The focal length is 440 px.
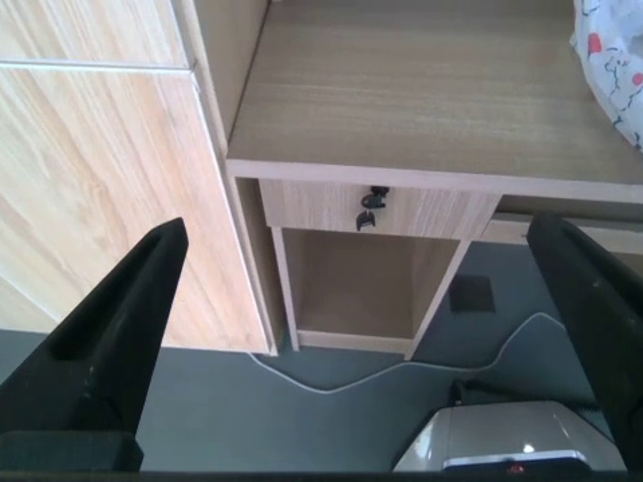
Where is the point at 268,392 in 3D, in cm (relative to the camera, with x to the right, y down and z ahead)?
(-12.8, 36.9, 106.4)

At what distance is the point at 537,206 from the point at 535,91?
145mm

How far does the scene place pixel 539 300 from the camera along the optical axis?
47.12 inches

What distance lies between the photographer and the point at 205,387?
1.07 m

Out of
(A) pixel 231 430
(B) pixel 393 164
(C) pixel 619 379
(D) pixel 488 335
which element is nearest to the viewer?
(C) pixel 619 379

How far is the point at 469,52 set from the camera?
609 millimetres

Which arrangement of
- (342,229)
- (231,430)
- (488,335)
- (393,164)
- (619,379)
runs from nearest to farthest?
(619,379)
(393,164)
(342,229)
(231,430)
(488,335)

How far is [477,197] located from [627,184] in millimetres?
152

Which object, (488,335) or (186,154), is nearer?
(186,154)

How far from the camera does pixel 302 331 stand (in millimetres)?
1031

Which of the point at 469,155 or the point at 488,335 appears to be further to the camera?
the point at 488,335

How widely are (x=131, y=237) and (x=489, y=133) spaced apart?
0.50 meters

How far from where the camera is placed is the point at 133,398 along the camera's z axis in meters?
0.10

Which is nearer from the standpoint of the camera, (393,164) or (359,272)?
(393,164)

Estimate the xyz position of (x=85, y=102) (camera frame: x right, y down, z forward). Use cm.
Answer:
(-23.6, -13.8, 43.9)

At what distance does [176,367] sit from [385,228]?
29.40 inches

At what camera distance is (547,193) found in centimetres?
49.7

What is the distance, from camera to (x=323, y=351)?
3.679 ft

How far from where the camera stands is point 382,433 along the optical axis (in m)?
1.01

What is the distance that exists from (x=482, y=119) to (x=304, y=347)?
29.91 inches

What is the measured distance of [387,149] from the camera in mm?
503

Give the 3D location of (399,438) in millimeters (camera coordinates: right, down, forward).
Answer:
(179, 452, 1007)

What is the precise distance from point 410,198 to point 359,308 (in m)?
0.55
